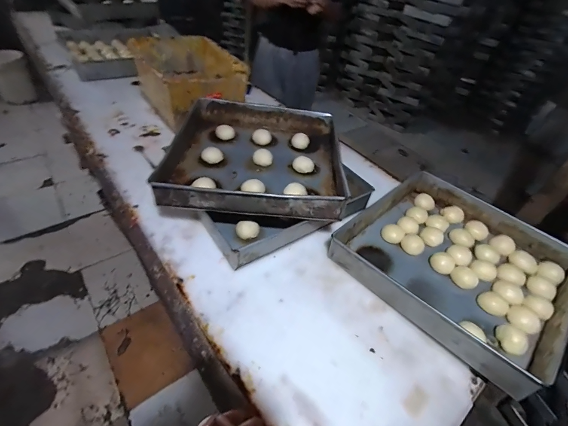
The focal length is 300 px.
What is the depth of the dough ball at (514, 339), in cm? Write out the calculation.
Opposite edges: (495, 337), (528, 337)
True size ≈ 6.0 cm
Apparent size = 528 - 495 = 33 px
Depth = focal length · true size / apparent size = 300 · 6.0 / 33 = 54.5 cm
